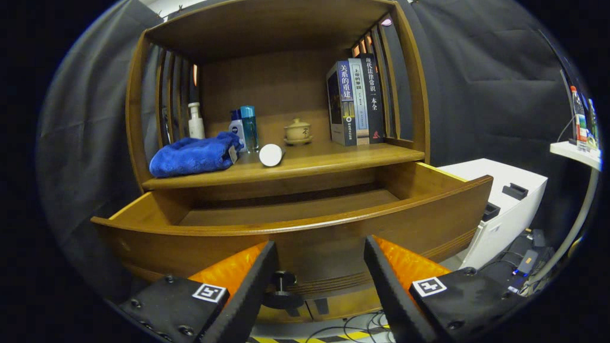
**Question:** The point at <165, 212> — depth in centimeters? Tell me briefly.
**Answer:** The point at <165, 212> has a depth from the camera of 33.5 cm.

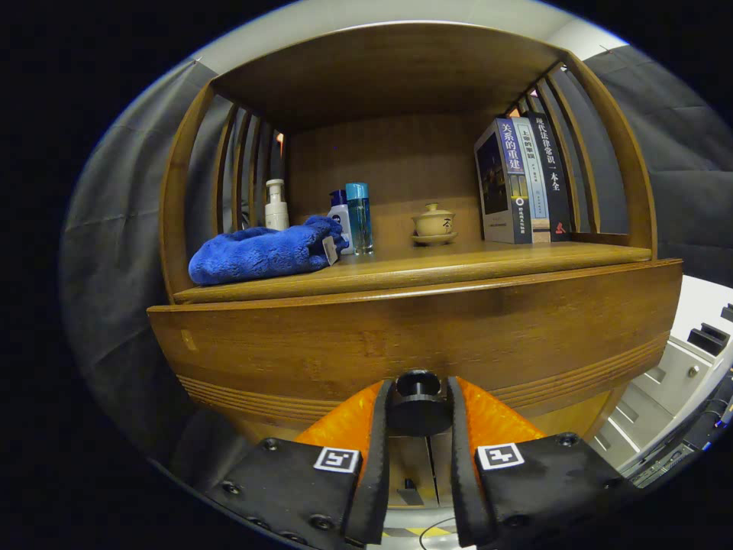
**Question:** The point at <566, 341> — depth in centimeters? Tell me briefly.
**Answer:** The point at <566, 341> has a depth from the camera of 13.2 cm.

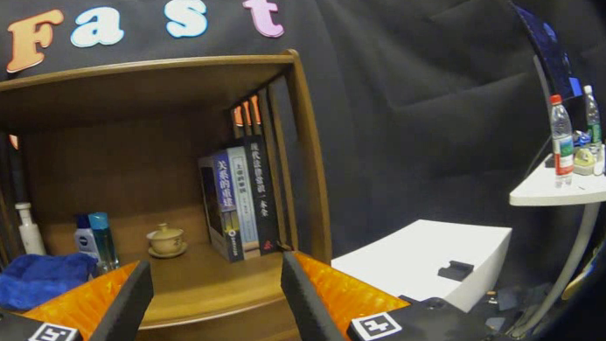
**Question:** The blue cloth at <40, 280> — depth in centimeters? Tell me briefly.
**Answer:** The blue cloth at <40, 280> has a depth from the camera of 28.8 cm.

